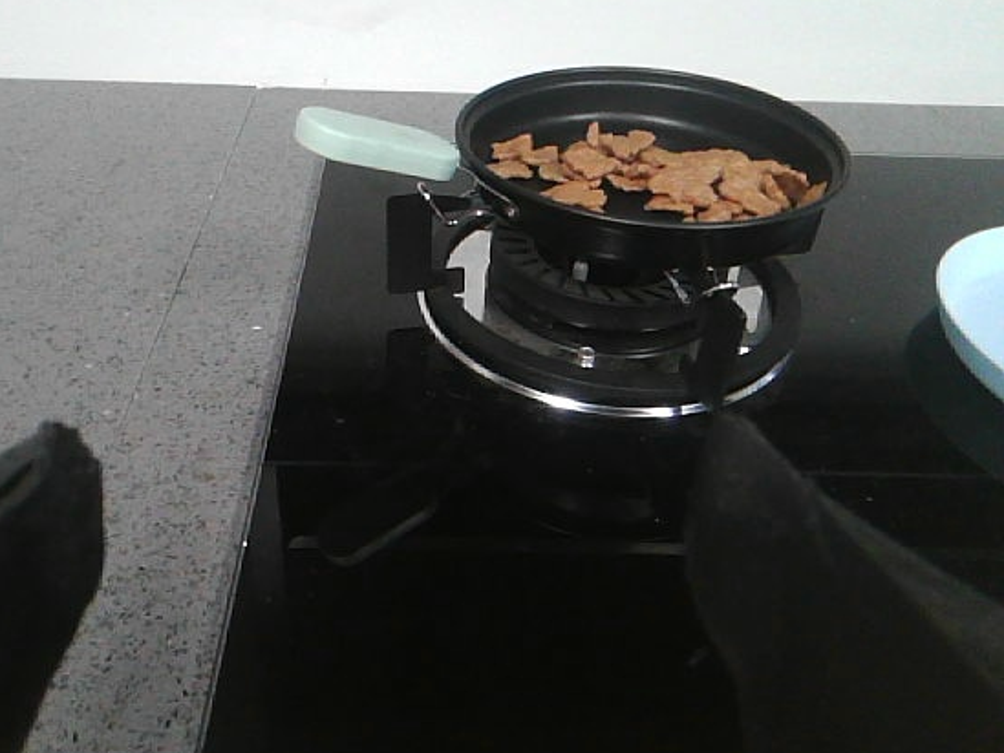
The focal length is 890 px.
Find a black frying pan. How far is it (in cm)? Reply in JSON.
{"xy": [695, 112], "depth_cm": 45.0}
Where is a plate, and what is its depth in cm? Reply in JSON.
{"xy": [971, 269], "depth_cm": 43.7}
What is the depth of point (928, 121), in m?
0.641
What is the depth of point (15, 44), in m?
0.646
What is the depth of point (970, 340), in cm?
38.0
